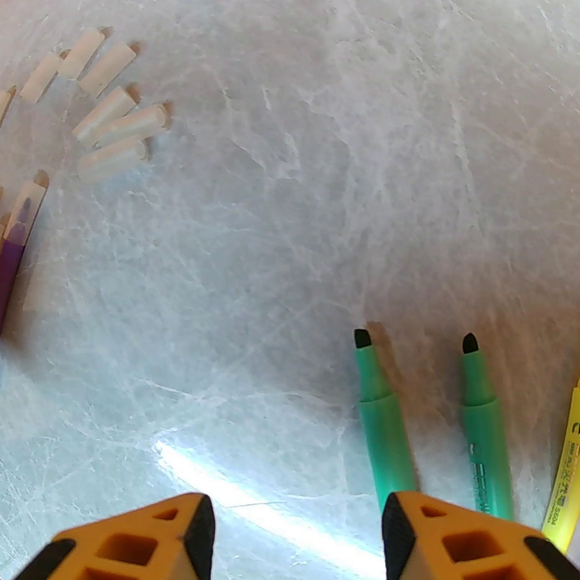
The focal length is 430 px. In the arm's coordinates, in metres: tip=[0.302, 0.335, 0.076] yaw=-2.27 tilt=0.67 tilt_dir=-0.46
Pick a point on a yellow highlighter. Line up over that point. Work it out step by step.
Yellow highlighter: pixel (571, 447)
Where the gripper would land: (327, 444)
Error right in the picture: about 0.100 m
Error up in the picture: about -0.007 m
Picture right, in the arm's axes = (cos(yaw), sin(yaw)) = (cos(-2.27), sin(-2.27)) = (-0.644, -0.765)
Picture up, in the arm's axes = (-sin(yaw), cos(yaw)) = (0.765, -0.644)
Move = error right * picture right + error up * picture up = 0.100 * (-0.644, -0.765) + (-0.007) * (0.765, -0.644) = (-0.070, -0.072) m
Target = tip + move = (0.302, 0.335) + (-0.070, -0.072) = (0.232, 0.263) m
Length of the move = sqrt((-0.070)^2 + (-0.072)^2) = 0.100 m
Lined up before the move (within 0.02 m)? 0.100 >= 0.02, so no
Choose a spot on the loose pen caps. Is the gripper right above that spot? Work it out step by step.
Loose pen caps: pixel (110, 158)
Where the gripper would land: (327, 444)
Error right in the picture: about -0.110 m
Error up in the picture: about 0.137 m
Picture right, in the arm's axes = (cos(yaw), sin(yaw)) = (cos(-2.27), sin(-2.27)) = (-0.644, -0.765)
Picture up, in the arm's axes = (-sin(yaw), cos(yaw)) = (0.765, -0.644)
Move = error right * picture right + error up * picture up = -0.110 * (-0.644, -0.765) + 0.137 * (0.765, -0.644) = (0.176, -0.004) m
Target = tip + move = (0.302, 0.335) + (0.176, -0.004) = (0.478, 0.331) m
Length of the move = sqrt(0.176^2 + (-0.004)^2) = 0.176 m
Lined up (within 0.02 m)? 0.176 >= 0.02, so no
